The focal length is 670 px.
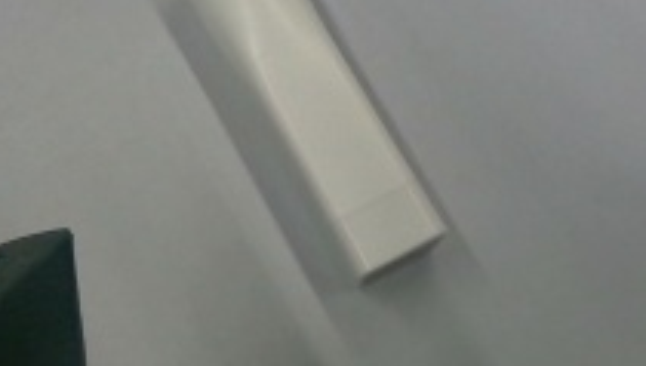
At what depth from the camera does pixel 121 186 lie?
0.502ft

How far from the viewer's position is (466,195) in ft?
0.489

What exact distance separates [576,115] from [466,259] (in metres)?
0.043

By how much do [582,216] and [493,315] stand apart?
0.098ft

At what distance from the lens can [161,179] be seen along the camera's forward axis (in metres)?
0.153

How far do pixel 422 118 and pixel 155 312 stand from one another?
7.4 cm

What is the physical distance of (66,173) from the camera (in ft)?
0.506

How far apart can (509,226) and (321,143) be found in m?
0.045

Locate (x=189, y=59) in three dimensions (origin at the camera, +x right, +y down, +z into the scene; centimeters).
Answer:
(-3.2, -3.0, 16.3)

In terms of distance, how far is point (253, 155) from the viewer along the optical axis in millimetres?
154

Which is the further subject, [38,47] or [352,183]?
[38,47]

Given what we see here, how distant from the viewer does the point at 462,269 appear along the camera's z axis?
14.4cm

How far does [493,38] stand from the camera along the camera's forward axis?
16.1 cm

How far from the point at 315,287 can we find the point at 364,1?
72 millimetres

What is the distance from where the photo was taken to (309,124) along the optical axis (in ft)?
0.468

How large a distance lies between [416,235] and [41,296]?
0.250 ft

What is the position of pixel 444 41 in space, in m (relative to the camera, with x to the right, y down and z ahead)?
(0.029, -0.034, 0.162)

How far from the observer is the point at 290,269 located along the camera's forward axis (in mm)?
145

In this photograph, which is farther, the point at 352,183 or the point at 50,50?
the point at 50,50

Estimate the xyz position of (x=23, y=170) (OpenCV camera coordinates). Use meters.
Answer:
(-0.070, -0.003, 0.155)
